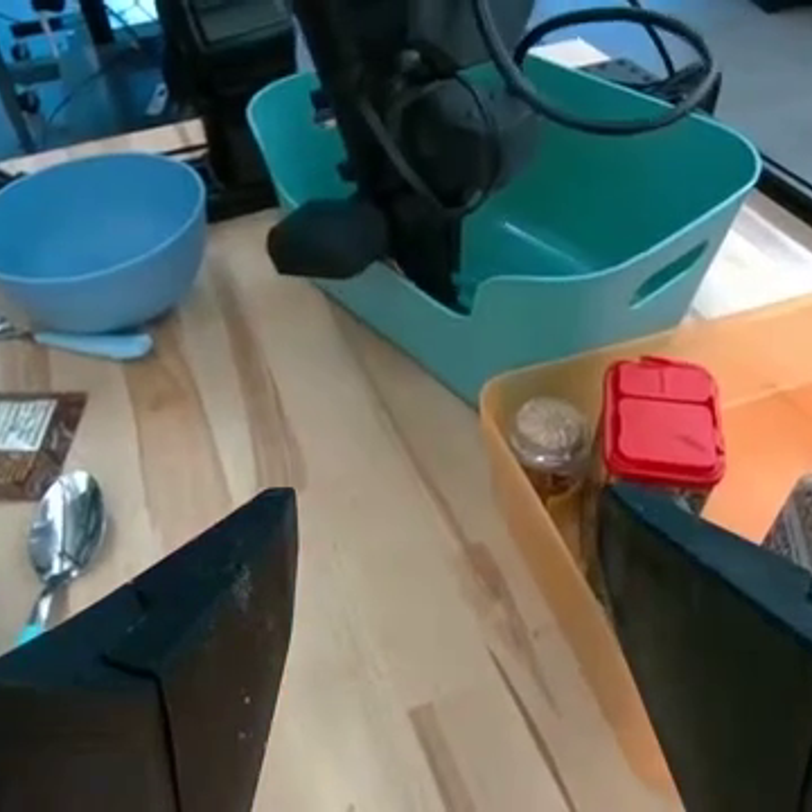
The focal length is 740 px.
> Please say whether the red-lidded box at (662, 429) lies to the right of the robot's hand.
yes
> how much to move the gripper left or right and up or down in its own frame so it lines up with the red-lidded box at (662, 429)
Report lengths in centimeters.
9.9cm to the right; 6.1cm down
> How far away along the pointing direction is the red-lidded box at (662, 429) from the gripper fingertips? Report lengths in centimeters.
18.1cm
